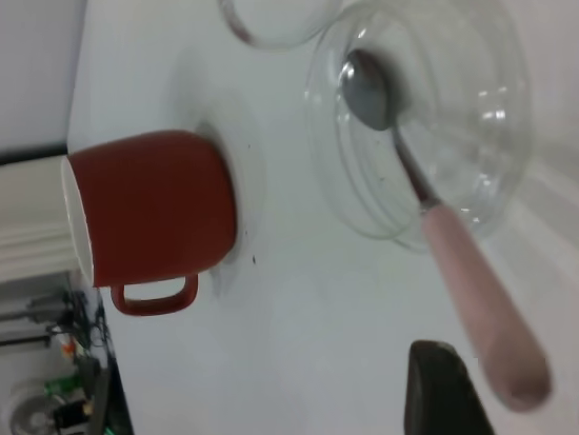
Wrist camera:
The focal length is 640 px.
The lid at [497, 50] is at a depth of 183 millimetres.
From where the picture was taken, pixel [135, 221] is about 351 millimetres away.
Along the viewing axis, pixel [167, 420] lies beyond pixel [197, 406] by 133 millimetres.
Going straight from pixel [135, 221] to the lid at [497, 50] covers 226 millimetres.
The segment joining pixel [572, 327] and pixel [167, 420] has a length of 594 millimetres.
